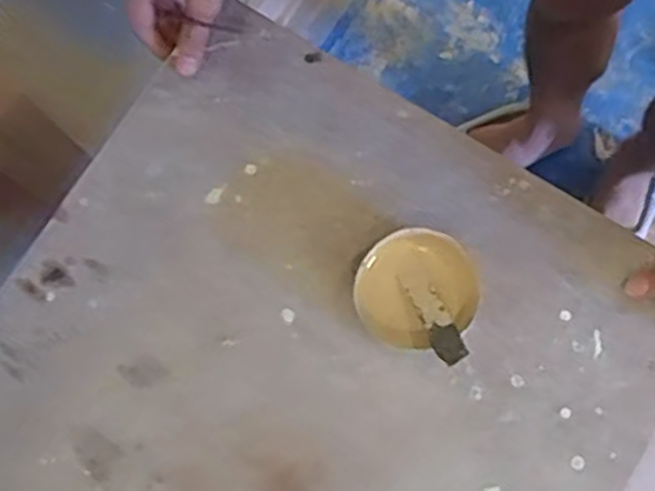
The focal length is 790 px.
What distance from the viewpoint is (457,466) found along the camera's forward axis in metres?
0.552

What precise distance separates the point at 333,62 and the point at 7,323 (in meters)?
0.306

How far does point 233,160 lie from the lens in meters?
0.596

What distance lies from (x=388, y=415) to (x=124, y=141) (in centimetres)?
28.1

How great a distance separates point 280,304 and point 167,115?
168mm

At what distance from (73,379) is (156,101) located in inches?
8.41

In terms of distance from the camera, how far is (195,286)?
576 mm

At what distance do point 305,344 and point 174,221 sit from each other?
132 mm

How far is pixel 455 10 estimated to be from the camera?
50.25 inches

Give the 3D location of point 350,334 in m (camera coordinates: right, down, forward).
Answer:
(0.017, 0.065, 0.572)

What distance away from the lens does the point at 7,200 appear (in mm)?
843

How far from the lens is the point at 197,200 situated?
1.932 ft

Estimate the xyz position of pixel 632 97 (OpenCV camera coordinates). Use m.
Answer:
(0.493, -0.240, 1.249)

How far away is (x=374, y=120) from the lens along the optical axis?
602 millimetres

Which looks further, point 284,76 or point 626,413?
point 284,76

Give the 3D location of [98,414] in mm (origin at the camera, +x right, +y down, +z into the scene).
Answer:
(-160, 118, 559)

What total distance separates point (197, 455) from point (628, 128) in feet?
3.052

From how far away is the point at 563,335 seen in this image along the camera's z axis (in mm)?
568

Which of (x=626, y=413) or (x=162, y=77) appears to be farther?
(x=162, y=77)

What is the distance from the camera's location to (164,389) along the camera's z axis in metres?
0.560
